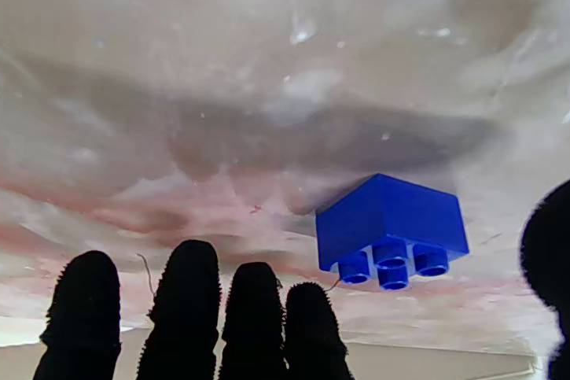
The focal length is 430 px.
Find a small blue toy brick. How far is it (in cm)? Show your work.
Position in the image: (392, 226)
Endpoints: (318, 246), (461, 217)
Size in the image = √((461 − 318)² + (246 − 217)²) = 146 px
Actual size ≈ 4.5 cm
Depth = focal length × actual size ÷ size in the image = 430 × 4.5 ÷ 146 = 13.3 cm
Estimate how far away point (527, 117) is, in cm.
10.7
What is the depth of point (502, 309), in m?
0.26
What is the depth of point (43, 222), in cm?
16.4
